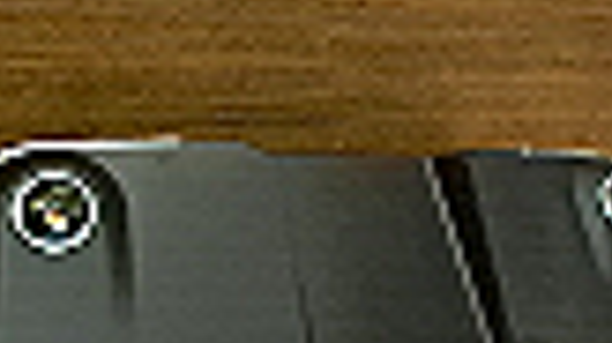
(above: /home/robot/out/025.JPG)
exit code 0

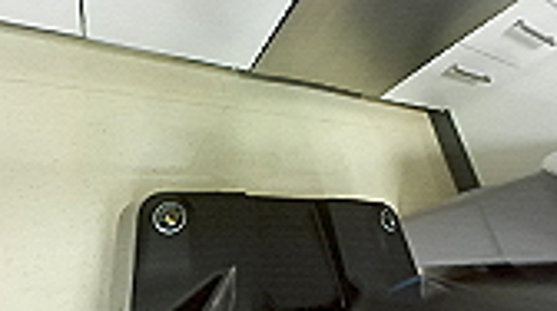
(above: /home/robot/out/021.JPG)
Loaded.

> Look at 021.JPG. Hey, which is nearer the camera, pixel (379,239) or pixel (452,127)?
Pixel (379,239) is closer.
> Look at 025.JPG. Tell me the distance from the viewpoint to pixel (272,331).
Looks like 50.6 cm.
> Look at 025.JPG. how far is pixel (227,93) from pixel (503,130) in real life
That's roughly 32.2 cm.
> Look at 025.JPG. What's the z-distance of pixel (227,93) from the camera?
About 75.8 cm from the camera.
